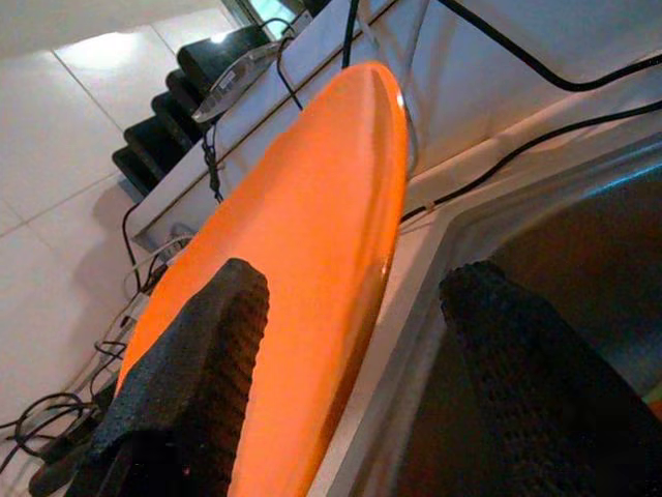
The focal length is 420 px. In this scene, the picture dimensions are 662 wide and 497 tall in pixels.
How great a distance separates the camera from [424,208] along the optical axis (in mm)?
462

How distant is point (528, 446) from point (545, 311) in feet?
0.077

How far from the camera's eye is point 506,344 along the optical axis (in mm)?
75

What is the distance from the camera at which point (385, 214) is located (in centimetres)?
11.0

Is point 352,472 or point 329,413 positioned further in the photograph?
point 352,472

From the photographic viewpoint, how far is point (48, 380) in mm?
657

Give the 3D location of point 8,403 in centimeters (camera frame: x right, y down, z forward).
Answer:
(-48.1, 23.3, 61.6)

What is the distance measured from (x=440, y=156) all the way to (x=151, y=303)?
0.323 metres

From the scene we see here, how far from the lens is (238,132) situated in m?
0.535

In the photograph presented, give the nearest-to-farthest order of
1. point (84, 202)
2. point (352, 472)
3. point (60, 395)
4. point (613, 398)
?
1. point (613, 398)
2. point (352, 472)
3. point (60, 395)
4. point (84, 202)

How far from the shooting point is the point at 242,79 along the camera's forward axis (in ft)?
1.460

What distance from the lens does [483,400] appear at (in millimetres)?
78

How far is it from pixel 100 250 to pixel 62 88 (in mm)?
332

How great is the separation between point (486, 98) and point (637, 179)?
0.153m

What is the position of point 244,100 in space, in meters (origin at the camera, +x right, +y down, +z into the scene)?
(-0.104, -0.175, 0.495)

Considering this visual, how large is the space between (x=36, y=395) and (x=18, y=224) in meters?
0.280

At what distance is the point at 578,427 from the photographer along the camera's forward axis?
60mm

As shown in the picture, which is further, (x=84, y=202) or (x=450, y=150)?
(x=84, y=202)

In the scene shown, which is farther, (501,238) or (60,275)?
(60,275)

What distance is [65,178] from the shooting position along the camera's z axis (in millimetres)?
755

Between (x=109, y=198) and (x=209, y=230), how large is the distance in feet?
2.028

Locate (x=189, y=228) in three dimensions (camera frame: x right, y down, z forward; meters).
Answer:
(-0.258, -0.033, 0.754)

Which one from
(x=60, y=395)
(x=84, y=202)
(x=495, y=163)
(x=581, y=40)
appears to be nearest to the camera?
(x=581, y=40)
